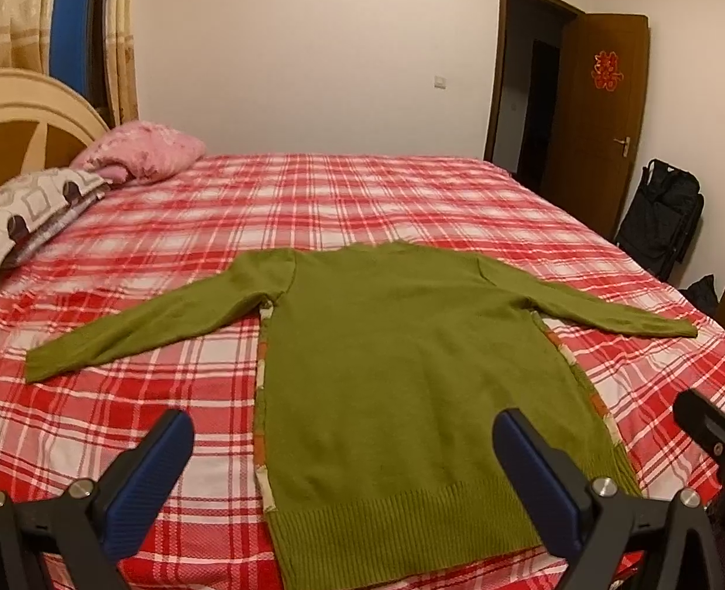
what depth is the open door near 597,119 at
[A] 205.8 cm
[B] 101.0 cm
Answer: A
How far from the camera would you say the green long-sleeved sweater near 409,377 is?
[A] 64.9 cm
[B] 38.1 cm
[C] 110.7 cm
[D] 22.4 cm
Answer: B
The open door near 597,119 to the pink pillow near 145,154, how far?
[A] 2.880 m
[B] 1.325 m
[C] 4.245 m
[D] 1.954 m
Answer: A
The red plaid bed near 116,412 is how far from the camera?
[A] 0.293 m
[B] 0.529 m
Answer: A
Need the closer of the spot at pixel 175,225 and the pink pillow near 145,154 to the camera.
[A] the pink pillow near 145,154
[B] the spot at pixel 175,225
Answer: B
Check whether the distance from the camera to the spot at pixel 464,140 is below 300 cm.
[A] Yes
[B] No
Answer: A
